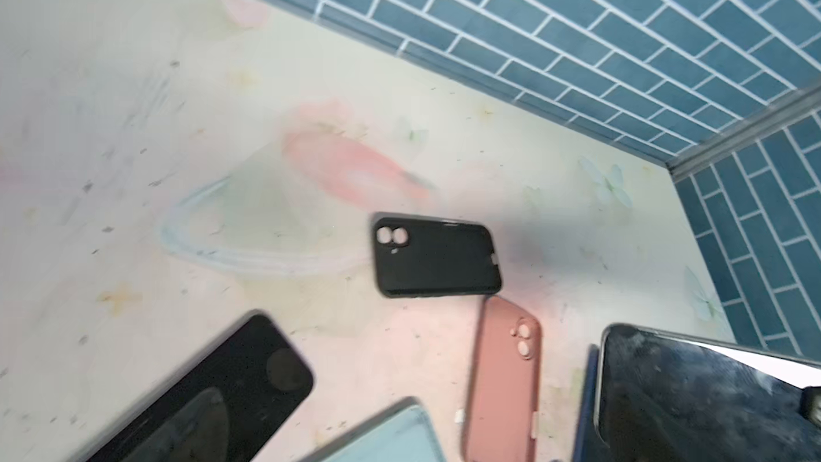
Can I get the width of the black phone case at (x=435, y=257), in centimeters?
About 8 centimeters.
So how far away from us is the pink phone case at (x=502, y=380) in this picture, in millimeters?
About 386 millimeters.
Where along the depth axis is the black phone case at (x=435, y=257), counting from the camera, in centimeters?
The camera is 41 centimeters from the black phone case at (x=435, y=257).
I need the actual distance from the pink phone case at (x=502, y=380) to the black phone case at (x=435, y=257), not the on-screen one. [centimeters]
Around 13 centimeters.
